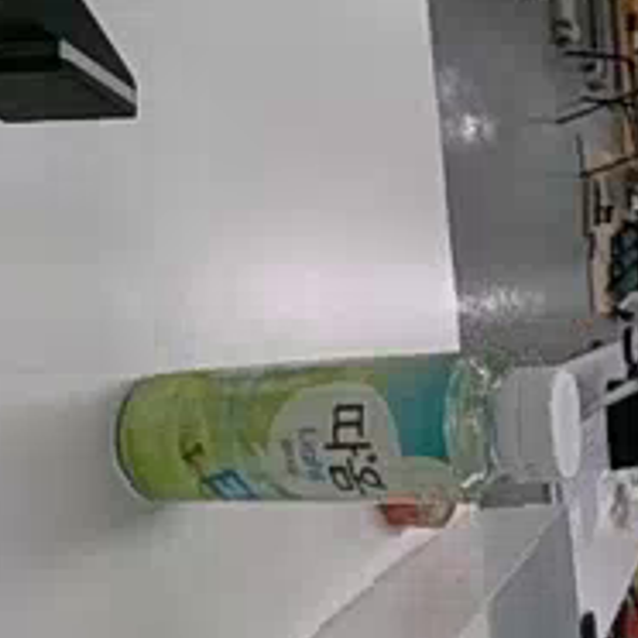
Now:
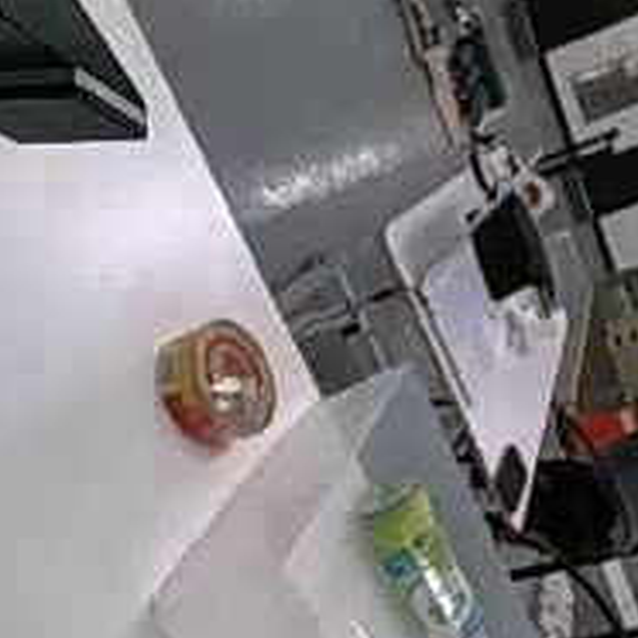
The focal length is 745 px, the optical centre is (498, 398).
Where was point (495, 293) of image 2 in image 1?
[613, 462]
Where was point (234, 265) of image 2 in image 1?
hidden
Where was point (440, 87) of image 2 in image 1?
[598, 259]
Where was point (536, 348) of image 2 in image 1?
[634, 526]
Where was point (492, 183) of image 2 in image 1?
[636, 359]
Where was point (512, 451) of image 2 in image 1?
[589, 619]
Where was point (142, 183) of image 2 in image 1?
[411, 286]
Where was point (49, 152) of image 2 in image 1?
[363, 244]
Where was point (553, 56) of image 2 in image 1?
out of view
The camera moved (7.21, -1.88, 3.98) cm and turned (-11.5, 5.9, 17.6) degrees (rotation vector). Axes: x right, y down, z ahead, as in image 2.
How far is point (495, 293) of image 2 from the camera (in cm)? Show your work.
In image 1: (613, 462)
Lens distortion: small
Corrected for the turn = (613, 462) rotated by (11.5, -5.9, -17.6) degrees = (528, 288)
Disparity in x = 528 - 495 = 33 px
Pixels from centre = 528 - 498 = 30 px
Depth = (focal length · move right - pixels from centre · move ahead) / disparity = (745 · 7.21 - 30 · 3.98) / 33 = (5371.45 - 119.4) / 33 = 5252.05 / 33 = 159.2 cm
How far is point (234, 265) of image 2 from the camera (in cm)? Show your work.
In image 1: hidden, so can't triangulate
Depth by eye ≈ 55.5 cm
